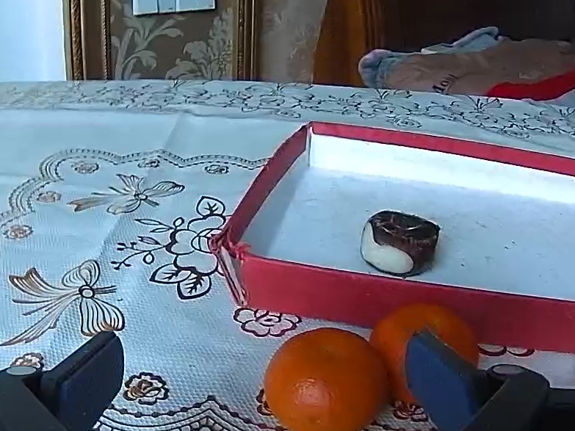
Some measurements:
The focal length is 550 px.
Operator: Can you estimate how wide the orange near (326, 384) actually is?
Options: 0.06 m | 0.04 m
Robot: 0.04 m
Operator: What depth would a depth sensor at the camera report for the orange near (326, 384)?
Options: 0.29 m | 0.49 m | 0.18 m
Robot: 0.18 m
